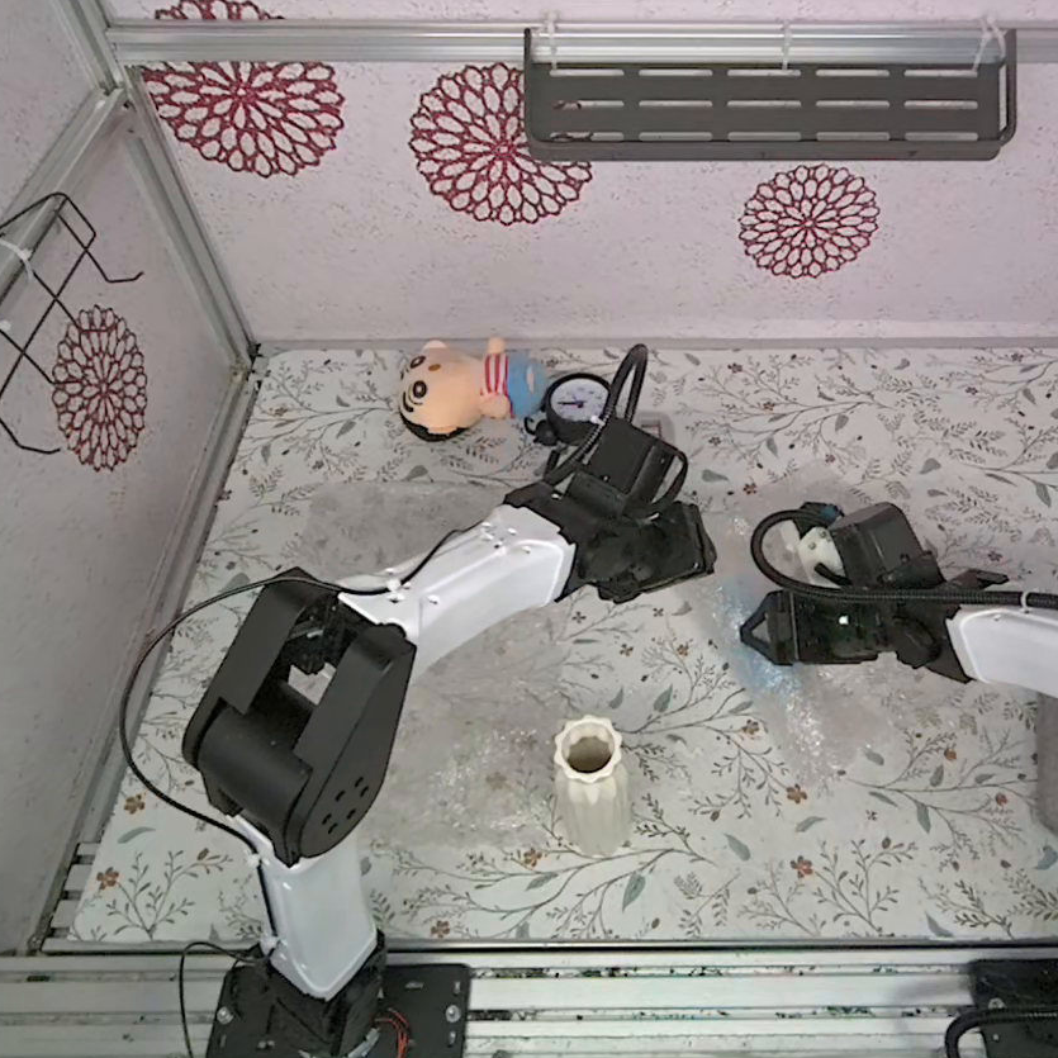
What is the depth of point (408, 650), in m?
0.493
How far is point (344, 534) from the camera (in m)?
1.058
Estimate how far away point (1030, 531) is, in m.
1.063
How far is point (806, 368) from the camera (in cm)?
122.9
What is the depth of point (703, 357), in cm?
123.4
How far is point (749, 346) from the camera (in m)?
1.253
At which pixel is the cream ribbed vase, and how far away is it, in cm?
(593, 806), 73.2 cm
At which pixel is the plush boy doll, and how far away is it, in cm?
(441, 392), 108.9 cm
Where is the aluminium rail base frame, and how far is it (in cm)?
(10, 1015), 76.8 cm
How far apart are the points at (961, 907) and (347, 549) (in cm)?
70.3
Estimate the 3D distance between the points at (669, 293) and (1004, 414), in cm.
44.9
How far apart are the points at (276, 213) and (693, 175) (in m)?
0.495
